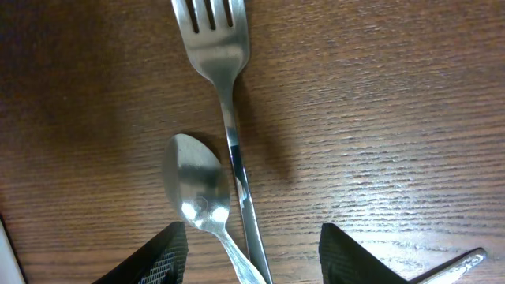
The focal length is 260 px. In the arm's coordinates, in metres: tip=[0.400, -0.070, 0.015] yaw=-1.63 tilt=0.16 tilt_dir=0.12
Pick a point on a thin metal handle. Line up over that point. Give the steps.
Thin metal handle: pixel (253, 237)
Spot straight below the gripper: (251, 202)
Offset right in the picture: about 0.002 m
Offset up in the picture: about -0.018 m
Picture right, in the arm's axes = (cos(yaw), sin(yaw)) = (cos(-1.63), sin(-1.63)) = (-0.059, -0.998)
Picture up, in the arm's axes = (-sin(yaw), cos(yaw)) = (0.998, -0.059)
Move = offset right * picture right + offset up * picture up = 0.002 * (-0.059, -0.998) + (-0.018) * (0.998, -0.059) = (-0.018, -0.001) m
Target = tip + move = (0.400, -0.070) + (-0.018, -0.001) = (0.382, -0.071) m
Length of the move = sqrt((-0.018)^2 + (-0.001)^2) = 0.018 m
Lined up to begin with (within 0.02 m)? 0.018 < 0.02, so yes
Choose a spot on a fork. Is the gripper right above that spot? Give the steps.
Fork: pixel (216, 46)
Spot straight below the gripper: (251, 202)
Offset right in the picture: about -0.014 m
Offset up in the picture: about 0.068 m
Picture right, in the arm's axes = (cos(yaw), sin(yaw)) = (cos(-1.63), sin(-1.63)) = (-0.059, -0.998)
Picture up, in the arm's axes = (-sin(yaw), cos(yaw)) = (0.998, -0.059)
Move = offset right * picture right + offset up * picture up = -0.014 * (-0.059, -0.998) + 0.068 * (0.998, -0.059) = (0.069, 0.010) m
Target = tip + move = (0.400, -0.070) + (0.069, 0.010) = (0.469, -0.060) m
Length of the move = sqrt(0.069^2 + 0.010^2) = 0.070 m
Lined up (within 0.02 m)? 0.070 >= 0.02, so no
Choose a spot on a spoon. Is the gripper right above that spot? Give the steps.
Spoon: pixel (197, 190)
Spot straight below the gripper: (251, 202)
Offset right in the picture: about -0.024 m
Offset up in the picture: about 0.006 m
Picture right, in the arm's axes = (cos(yaw), sin(yaw)) = (cos(-1.63), sin(-1.63)) = (-0.059, -0.998)
Picture up, in the arm's axes = (-sin(yaw), cos(yaw)) = (0.998, -0.059)
Move = offset right * picture right + offset up * picture up = -0.024 * (-0.059, -0.998) + 0.006 * (0.998, -0.059) = (0.007, 0.024) m
Target = tip + move = (0.400, -0.070) + (0.007, 0.024) = (0.407, -0.046) m
Length of the move = sqrt(0.007^2 + 0.024^2) = 0.025 m
Lined up (within 0.02 m)? 0.025 >= 0.02, so no
